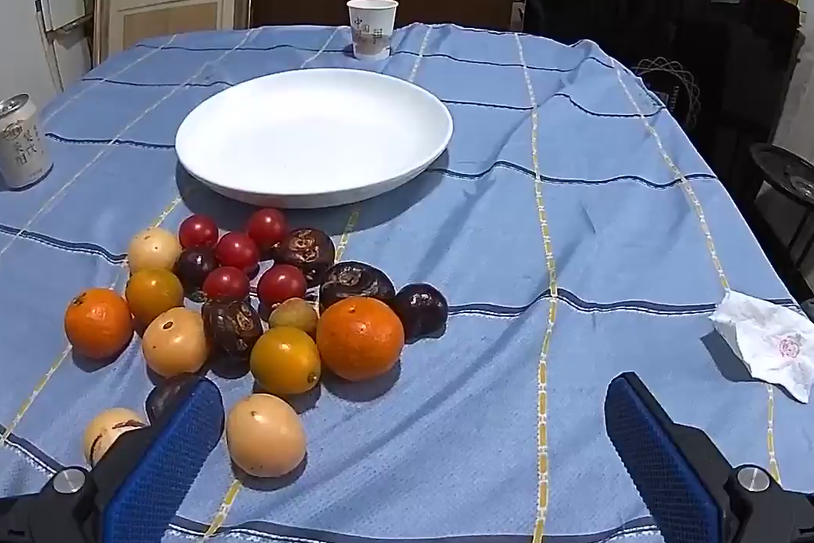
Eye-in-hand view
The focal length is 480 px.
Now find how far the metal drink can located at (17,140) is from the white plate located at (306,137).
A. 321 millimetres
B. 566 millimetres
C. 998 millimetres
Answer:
A
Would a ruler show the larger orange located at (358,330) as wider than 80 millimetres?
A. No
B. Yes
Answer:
A
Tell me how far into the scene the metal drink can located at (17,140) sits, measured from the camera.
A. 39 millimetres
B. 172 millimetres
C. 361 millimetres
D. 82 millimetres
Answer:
C
